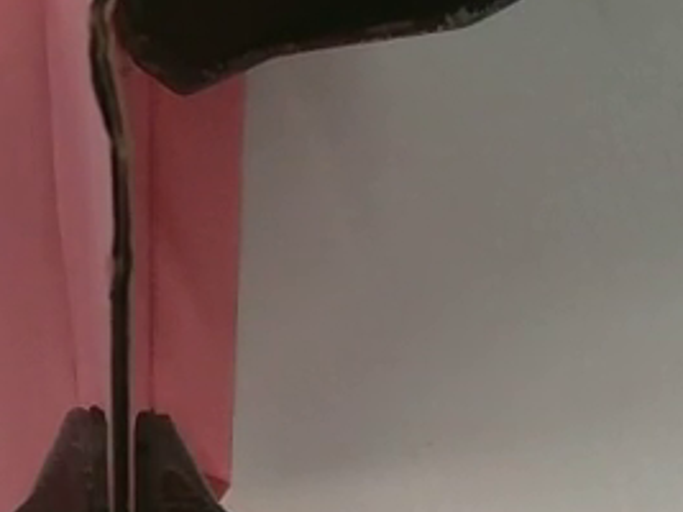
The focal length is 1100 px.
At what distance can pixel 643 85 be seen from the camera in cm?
19.7

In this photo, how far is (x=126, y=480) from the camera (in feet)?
0.369

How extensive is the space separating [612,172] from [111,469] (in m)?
0.118

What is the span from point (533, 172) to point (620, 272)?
0.023 meters

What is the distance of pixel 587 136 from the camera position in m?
0.203

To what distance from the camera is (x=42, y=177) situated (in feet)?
0.557

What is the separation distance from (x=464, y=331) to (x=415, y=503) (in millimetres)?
39

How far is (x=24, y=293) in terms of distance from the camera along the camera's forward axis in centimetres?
17.5

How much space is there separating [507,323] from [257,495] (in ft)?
0.252

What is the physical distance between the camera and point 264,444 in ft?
0.825

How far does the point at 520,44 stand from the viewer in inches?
8.11

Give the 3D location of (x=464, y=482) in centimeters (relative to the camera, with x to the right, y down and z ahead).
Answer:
(2.3, 4.6, 22.7)

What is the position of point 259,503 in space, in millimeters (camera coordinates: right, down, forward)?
(-20, 58, 255)

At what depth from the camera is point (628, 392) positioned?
20.7cm

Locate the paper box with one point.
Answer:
(177, 195)
